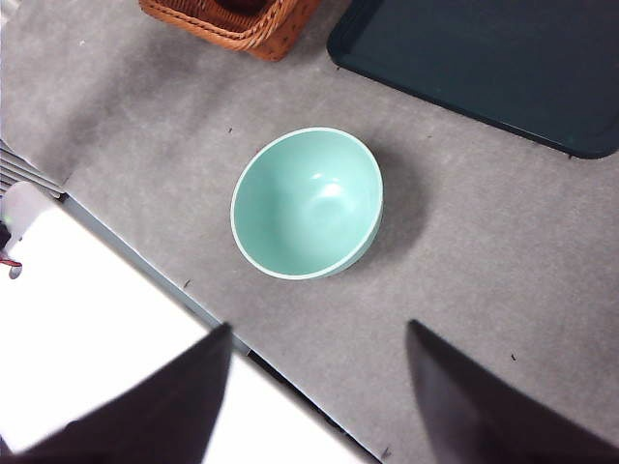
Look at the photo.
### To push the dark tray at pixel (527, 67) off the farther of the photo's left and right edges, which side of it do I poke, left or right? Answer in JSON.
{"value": "right"}

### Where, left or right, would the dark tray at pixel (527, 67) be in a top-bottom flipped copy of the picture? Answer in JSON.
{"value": "right"}

